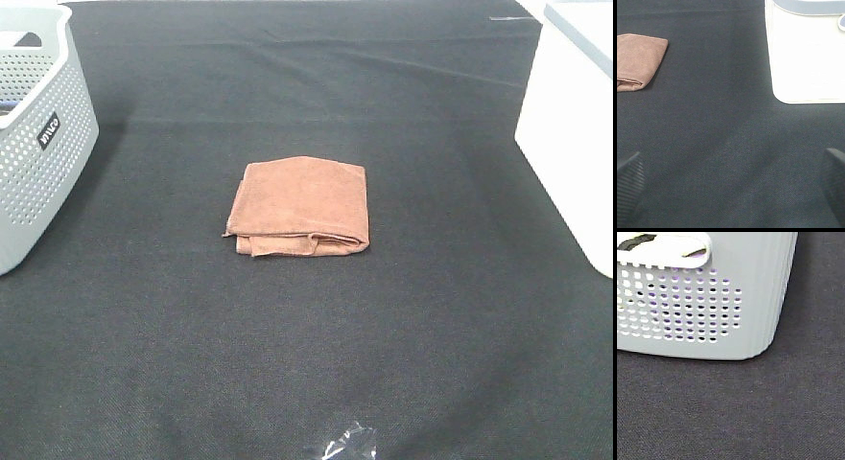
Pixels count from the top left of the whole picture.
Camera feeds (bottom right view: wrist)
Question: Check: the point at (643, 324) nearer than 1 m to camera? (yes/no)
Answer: yes

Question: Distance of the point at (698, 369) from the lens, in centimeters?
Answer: around 45.8 cm

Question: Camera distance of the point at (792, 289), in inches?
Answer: around 21.2 in

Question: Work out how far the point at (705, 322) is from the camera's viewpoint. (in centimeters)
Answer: around 41.8 cm

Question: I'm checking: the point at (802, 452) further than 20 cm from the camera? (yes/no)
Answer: yes

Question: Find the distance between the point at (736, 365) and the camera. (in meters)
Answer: around 0.462 m

